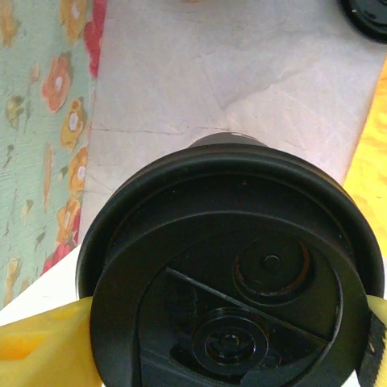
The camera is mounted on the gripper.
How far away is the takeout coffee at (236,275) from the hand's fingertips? 2.0 cm
